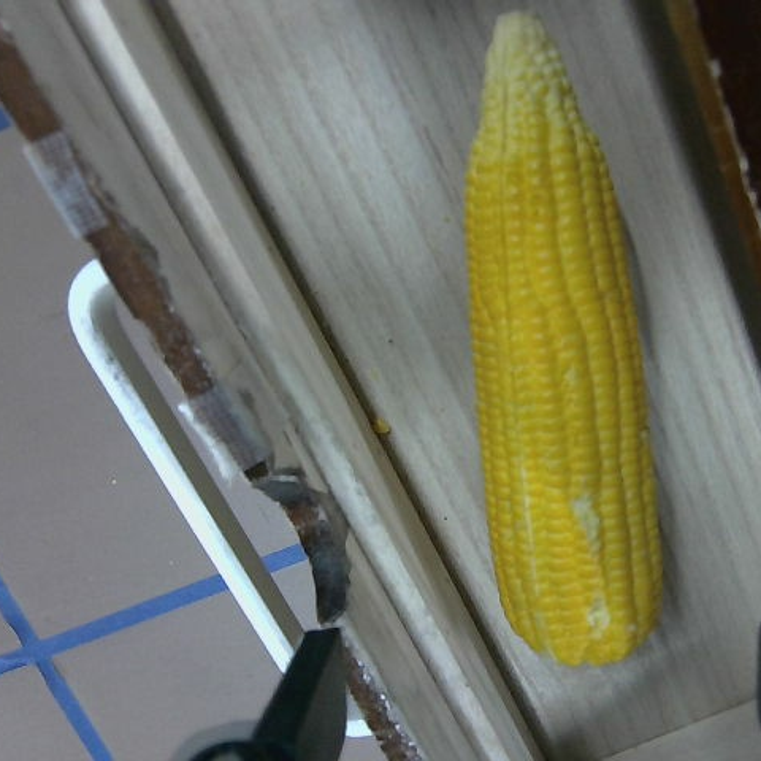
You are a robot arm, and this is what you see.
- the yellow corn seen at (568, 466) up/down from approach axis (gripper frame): 0.029 m up.
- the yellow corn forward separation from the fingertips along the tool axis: 0.047 m.
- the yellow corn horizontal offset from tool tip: 0.009 m to the right.
